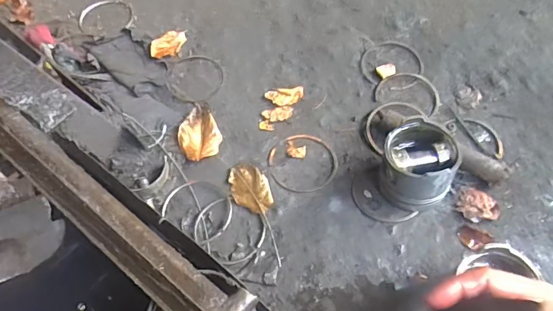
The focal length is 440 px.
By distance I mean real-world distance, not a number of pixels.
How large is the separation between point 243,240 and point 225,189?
8.3cm

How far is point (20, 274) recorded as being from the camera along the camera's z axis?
0.56m

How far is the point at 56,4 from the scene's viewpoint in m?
0.87

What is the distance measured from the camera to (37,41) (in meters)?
0.73

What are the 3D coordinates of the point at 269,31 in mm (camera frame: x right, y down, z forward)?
(-11, -214, 794)

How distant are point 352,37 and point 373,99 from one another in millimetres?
138

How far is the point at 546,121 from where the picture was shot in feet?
2.17

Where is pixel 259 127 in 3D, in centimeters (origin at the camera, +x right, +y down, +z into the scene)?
(-2.6, -4.2, 68.6)

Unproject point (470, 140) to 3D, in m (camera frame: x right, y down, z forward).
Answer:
(0.288, -0.021, 0.656)

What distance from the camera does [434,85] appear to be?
27.85 inches

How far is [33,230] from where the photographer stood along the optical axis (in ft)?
1.92

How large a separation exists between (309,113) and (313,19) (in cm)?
20.4

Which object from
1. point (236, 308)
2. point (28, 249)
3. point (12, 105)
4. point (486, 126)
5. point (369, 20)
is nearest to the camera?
point (236, 308)

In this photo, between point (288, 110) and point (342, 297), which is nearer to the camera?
point (342, 297)

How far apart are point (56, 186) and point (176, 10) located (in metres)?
0.49

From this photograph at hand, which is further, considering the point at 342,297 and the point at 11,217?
the point at 11,217

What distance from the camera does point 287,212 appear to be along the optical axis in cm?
60.0

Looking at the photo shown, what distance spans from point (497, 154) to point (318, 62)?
0.32 meters

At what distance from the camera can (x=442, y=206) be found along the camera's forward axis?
0.60 meters

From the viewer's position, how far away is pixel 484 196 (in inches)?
23.63

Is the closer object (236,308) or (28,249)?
(236,308)

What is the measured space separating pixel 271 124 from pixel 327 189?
14.1 centimetres

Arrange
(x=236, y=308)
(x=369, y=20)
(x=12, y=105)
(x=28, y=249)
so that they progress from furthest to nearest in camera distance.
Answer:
(x=369, y=20) → (x=28, y=249) → (x=12, y=105) → (x=236, y=308)
